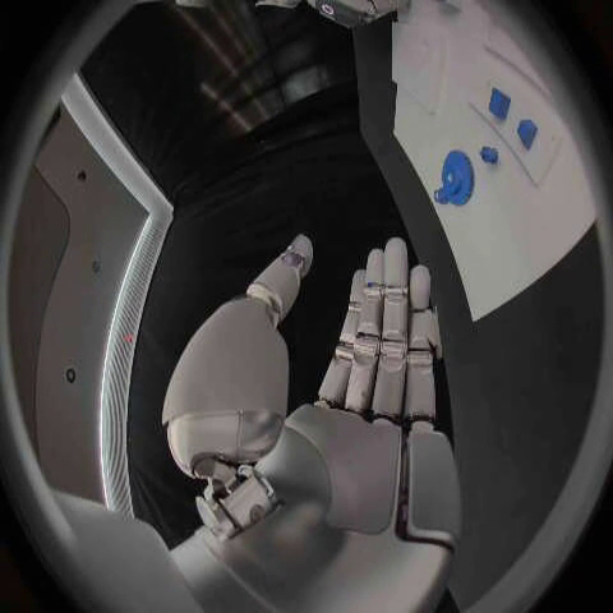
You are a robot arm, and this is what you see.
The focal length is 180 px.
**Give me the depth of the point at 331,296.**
The z-distance from the camera to the point at 331,296 is 613 millimetres.

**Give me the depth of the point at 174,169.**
The z-distance from the camera to the point at 174,169 is 1002 millimetres.

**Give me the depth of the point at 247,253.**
The z-distance from the camera to the point at 247,253 is 783 millimetres.

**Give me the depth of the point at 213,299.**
The z-distance from the camera to the point at 213,299 is 769 millimetres.

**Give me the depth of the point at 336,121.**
The z-distance from the camera to the point at 336,121 is 861 millimetres.

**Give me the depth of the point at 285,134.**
The z-distance from the camera to the point at 285,134 is 944 millimetres.

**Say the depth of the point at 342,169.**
The image puts the point at 342,169 at a depth of 776 millimetres.

